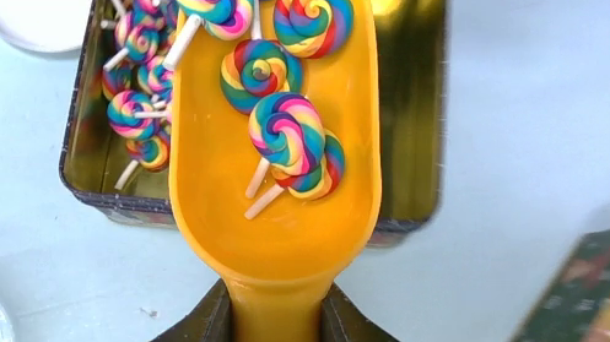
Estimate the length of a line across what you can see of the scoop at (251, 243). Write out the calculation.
Physical size ≈ 4.6 cm
Edges: (190, 243), (363, 243)
Apparent size = 363 - 190 = 173 px
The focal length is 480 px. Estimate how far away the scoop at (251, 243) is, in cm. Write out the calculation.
Distance = focal length * physical size / apparent size = 480 * 4.6 / 173 = 12.8 cm
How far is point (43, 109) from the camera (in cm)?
26.4
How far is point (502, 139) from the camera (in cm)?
31.8
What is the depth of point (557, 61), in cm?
34.0
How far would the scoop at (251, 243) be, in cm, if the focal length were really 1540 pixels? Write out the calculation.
Distance = focal length * physical size / apparent size = 1540 * 4.6 / 173 = 40.9 cm
